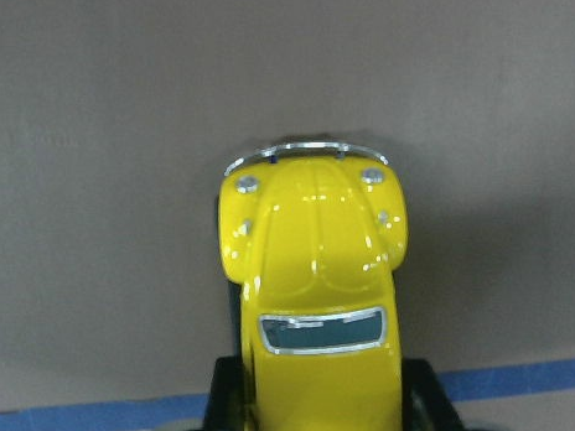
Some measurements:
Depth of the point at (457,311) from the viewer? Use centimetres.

Maybe 17.0 cm.

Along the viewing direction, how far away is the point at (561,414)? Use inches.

Roughly 7.1 in.

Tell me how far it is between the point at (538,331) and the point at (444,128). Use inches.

approx 2.7 in

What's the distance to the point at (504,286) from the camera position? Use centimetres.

That's 17.0 cm.

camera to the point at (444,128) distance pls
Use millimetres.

158 mm from the camera.

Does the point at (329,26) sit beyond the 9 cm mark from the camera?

yes

